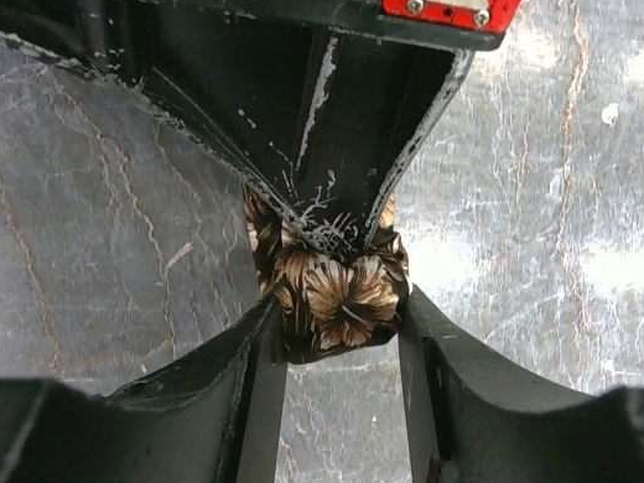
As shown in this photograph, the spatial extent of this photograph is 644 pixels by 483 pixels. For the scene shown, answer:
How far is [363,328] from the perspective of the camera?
12.9 centimetres

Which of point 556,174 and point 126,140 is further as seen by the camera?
point 556,174

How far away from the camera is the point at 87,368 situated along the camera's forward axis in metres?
0.16

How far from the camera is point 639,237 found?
17.4 cm

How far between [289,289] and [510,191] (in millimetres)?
85

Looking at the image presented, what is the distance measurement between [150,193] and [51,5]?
69 millimetres

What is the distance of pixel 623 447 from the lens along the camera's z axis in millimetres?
32

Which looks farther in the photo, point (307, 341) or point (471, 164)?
point (471, 164)

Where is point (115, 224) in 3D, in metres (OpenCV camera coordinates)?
(-0.061, -0.005, 0.148)

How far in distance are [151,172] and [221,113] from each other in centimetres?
5.2

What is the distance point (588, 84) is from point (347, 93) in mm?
102

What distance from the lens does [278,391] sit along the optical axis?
11.9 cm

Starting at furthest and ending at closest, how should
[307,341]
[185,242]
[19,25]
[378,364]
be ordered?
[378,364], [185,242], [307,341], [19,25]

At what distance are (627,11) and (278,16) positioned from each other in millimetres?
143

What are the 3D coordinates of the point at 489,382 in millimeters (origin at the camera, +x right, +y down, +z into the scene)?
(27, 22, 76)

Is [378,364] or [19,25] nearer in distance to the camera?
[19,25]

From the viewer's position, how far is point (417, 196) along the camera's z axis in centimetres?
15.9

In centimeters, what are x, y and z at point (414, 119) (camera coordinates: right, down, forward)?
(1.9, -2.6, 10.1)

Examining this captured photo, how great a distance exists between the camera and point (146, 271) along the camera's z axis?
15.3 cm

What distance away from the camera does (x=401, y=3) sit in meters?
0.07

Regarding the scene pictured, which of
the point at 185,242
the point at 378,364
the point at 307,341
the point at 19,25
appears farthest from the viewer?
the point at 378,364

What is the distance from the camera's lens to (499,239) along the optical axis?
0.547 ft
